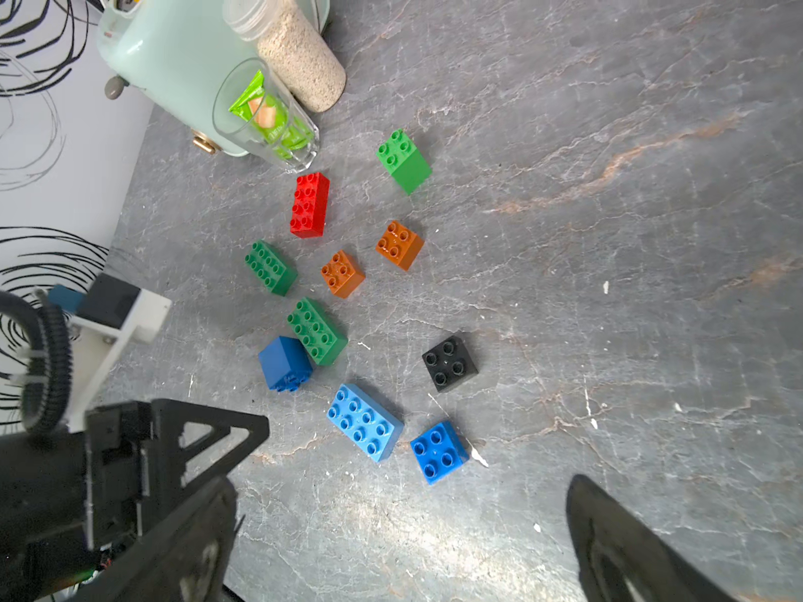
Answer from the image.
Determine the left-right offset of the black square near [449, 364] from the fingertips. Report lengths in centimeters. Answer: Right by 3.6 cm
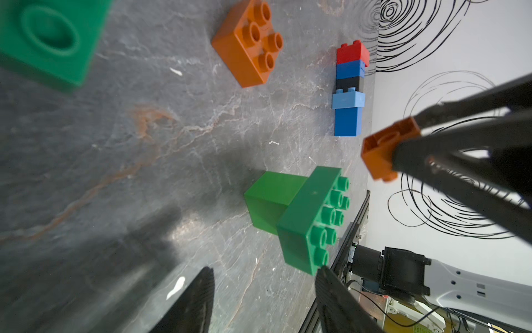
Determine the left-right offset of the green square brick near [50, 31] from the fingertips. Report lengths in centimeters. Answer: Left by 5.2 cm
